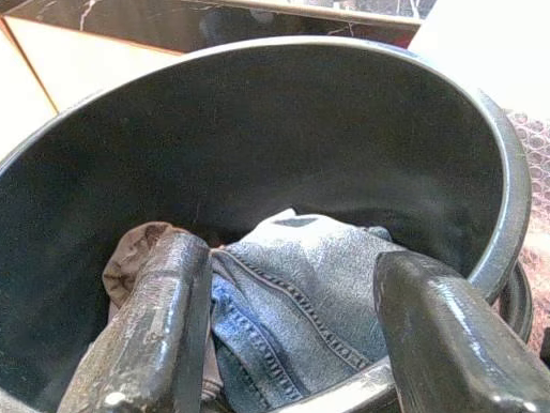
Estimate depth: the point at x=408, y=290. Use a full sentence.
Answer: Looking through the camera, the point at x=408, y=290 is about 83 millimeters away.
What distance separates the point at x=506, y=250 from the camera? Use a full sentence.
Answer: The picture puts the point at x=506, y=250 at a depth of 157 millimeters.
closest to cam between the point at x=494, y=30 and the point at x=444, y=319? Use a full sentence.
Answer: Of the two, the point at x=494, y=30 and the point at x=444, y=319, the one nearest the camera is the point at x=444, y=319.
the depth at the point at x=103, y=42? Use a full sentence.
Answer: The z-distance from the camera to the point at x=103, y=42 is 829 millimeters.
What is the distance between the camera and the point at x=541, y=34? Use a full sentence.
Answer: From the viewpoint of this photo, the point at x=541, y=34 is 257 millimeters away.
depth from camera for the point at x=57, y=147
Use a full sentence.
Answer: The depth of the point at x=57, y=147 is 337 millimeters.
